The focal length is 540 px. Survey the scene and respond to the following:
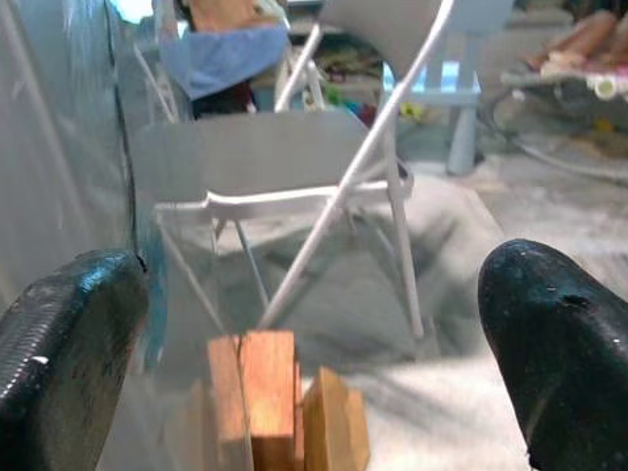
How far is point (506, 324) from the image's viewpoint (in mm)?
90

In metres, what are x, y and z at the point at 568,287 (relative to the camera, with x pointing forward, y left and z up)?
(0.079, -0.037, -0.008)

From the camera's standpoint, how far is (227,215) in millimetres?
842

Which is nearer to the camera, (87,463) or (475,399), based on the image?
(87,463)

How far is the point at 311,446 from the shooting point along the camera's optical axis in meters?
0.858

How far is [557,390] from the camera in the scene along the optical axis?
75mm

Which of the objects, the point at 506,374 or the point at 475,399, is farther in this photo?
the point at 475,399

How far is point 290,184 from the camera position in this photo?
0.870 meters

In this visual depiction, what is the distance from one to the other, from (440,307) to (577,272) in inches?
44.09

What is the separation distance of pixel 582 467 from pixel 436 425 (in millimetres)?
940

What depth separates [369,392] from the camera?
996 millimetres

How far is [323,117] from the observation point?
3.528 feet

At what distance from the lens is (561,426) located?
74mm

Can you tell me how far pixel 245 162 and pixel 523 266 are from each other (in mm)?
854

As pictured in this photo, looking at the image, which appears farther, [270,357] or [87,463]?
[270,357]

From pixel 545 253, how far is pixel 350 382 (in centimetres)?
96.0

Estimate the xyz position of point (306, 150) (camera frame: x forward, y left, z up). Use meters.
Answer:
(0.957, 0.015, 0.151)

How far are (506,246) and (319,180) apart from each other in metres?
0.778

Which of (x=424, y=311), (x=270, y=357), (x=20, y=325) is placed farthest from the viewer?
(x=424, y=311)

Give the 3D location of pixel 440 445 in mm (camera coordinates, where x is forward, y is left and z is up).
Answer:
(914, -214, -357)

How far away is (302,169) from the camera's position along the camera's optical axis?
2.973 ft

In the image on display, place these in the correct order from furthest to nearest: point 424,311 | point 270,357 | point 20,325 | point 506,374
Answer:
point 424,311 → point 270,357 → point 506,374 → point 20,325
